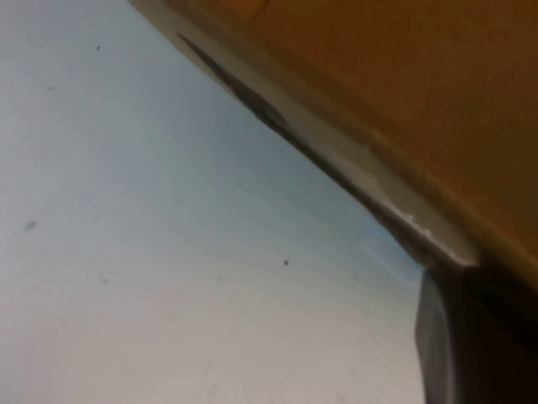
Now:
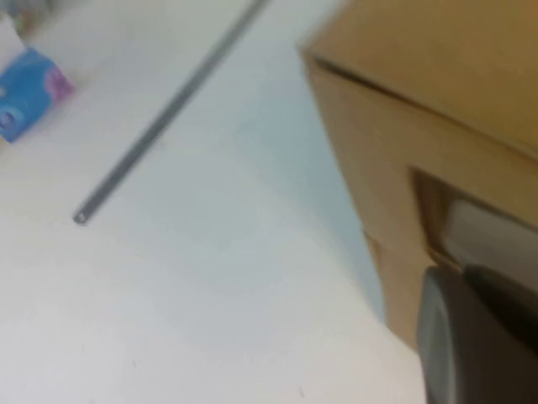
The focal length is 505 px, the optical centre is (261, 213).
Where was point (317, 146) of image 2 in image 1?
out of view
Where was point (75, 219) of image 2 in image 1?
out of view
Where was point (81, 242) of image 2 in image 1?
out of view
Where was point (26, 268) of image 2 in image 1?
out of view
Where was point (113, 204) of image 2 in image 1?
out of view
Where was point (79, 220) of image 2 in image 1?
out of view
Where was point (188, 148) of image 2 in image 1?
out of view
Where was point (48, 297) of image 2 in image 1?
out of view
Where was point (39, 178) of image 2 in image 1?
out of view
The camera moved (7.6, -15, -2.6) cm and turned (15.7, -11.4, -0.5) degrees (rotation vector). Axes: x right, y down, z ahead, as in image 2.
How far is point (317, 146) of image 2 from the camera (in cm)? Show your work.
Same point in image 1: out of view, so can't triangulate
Depth ~ 57.8 cm
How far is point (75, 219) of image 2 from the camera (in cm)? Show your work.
Same point in image 1: out of view, so can't triangulate
Depth ~ 63.7 cm
